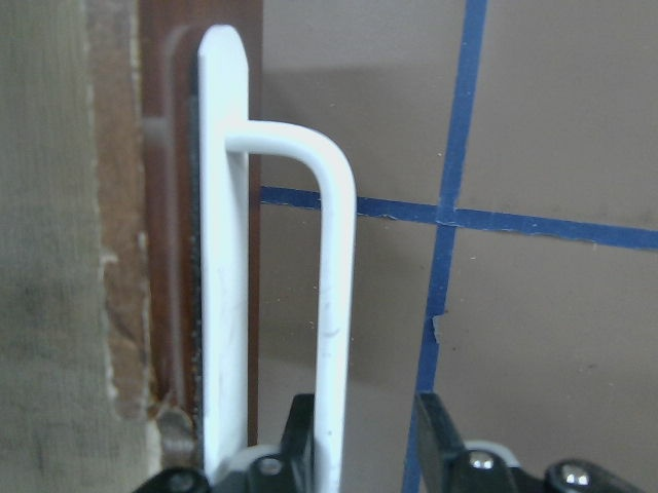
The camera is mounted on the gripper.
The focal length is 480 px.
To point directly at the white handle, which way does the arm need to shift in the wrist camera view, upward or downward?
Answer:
up
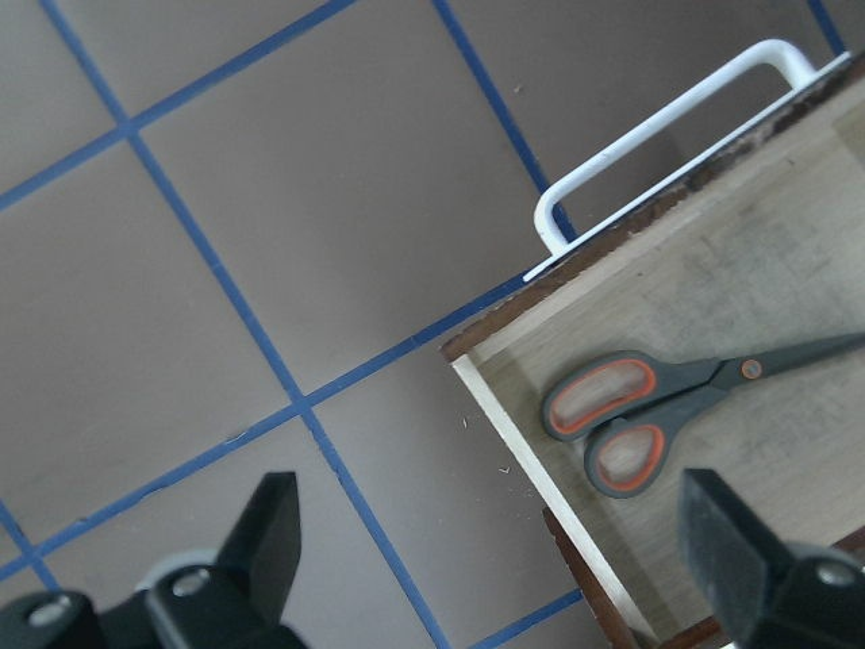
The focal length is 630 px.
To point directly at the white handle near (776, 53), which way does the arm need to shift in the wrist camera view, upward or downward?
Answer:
up
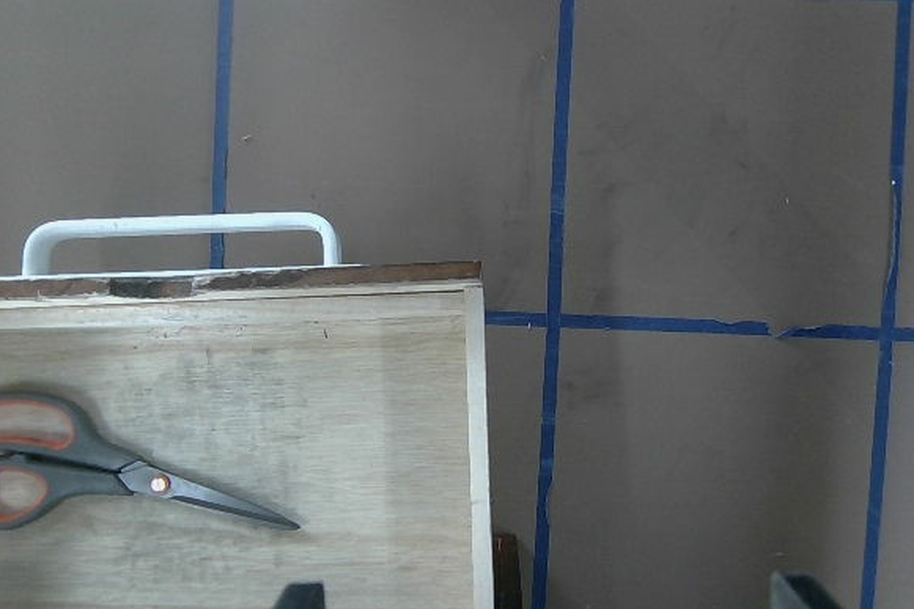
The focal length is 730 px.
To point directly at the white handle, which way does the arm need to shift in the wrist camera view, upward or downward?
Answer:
up
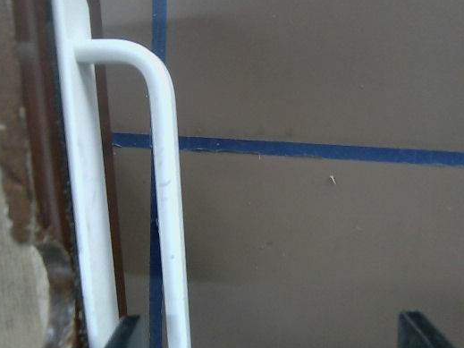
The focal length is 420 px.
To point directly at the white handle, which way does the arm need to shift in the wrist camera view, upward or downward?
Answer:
up
